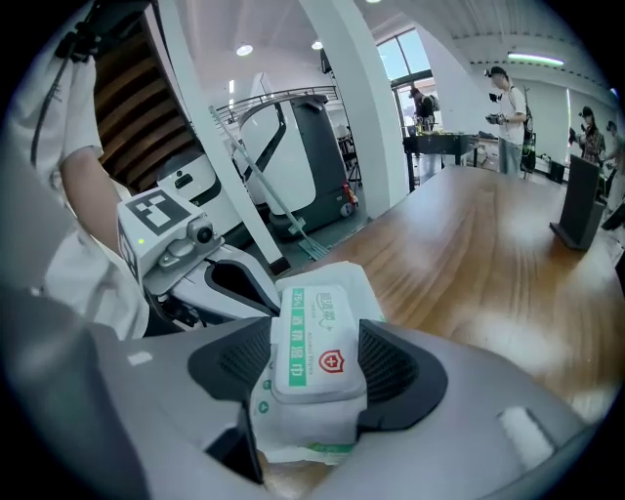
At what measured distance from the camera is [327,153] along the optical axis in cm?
100.1

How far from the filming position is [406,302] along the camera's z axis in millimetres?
151

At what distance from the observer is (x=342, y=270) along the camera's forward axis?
0.526 feet

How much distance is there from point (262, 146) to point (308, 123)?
0.363m

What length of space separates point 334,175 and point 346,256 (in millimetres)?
1032

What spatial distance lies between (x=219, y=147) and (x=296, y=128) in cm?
56.6

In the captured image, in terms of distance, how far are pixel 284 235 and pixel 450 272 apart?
1.156 metres

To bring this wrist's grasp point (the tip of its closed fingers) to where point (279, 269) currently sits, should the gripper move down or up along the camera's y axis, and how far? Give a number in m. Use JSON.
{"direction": "down", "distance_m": 0.094}

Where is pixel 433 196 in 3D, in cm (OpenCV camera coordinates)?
(30.6, -13.0, 31.0)

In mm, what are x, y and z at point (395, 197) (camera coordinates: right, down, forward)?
(546, -336, 904)

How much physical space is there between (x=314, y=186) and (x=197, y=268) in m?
1.070

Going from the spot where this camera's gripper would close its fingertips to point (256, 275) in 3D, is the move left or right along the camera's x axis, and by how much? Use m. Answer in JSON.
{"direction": "left", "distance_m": 0.057}

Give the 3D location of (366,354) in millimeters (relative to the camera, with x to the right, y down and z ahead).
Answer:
(31, 65, 74)

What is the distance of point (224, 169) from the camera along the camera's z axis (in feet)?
1.934

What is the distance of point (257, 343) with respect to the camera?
0.079m

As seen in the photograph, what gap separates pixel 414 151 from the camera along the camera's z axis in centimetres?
99.2

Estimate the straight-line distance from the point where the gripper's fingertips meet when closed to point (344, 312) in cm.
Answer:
3.4

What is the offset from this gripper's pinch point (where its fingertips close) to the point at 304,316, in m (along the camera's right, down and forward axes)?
(-0.002, 0.007, 0.012)

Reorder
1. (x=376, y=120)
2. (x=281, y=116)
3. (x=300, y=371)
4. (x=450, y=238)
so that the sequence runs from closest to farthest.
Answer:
(x=300, y=371) < (x=450, y=238) < (x=376, y=120) < (x=281, y=116)

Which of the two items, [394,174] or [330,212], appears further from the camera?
[330,212]

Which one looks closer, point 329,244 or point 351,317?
point 351,317

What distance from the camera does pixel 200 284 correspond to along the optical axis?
11.3 centimetres

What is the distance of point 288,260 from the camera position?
3.458 feet

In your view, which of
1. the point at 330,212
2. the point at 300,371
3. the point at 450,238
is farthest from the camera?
the point at 330,212

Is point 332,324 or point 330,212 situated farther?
point 330,212

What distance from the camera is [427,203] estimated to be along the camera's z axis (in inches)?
11.57

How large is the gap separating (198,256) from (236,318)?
3.15 inches
